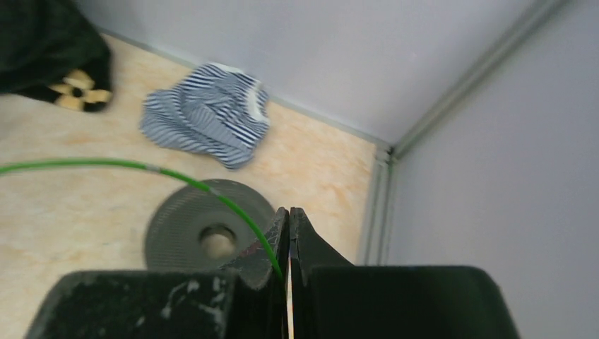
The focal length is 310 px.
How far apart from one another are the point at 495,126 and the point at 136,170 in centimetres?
58.7

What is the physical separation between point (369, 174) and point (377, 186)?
3.2 cm

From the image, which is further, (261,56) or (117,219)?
(261,56)

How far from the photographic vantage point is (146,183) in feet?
1.72

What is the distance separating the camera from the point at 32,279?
420 mm

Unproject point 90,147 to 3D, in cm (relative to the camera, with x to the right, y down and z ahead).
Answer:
(-36.5, -4.2, 52.8)

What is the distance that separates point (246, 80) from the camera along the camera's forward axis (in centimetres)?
68.5

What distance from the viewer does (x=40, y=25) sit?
497 mm

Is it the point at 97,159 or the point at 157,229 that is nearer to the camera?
the point at 157,229

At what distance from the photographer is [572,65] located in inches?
14.18

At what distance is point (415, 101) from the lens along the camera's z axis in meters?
0.63

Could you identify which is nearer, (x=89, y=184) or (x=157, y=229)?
(x=157, y=229)

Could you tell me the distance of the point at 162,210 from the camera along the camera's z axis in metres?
0.45

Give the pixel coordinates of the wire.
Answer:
[176, 176]

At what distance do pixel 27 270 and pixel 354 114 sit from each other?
639 mm

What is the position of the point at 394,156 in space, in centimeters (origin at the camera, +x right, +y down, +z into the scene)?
(22.8, -3.6, 73.5)

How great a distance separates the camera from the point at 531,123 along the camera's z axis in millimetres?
389

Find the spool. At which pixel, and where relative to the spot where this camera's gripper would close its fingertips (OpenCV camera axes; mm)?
(208, 233), offset (-133, 73, 311)

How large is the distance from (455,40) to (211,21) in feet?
1.50
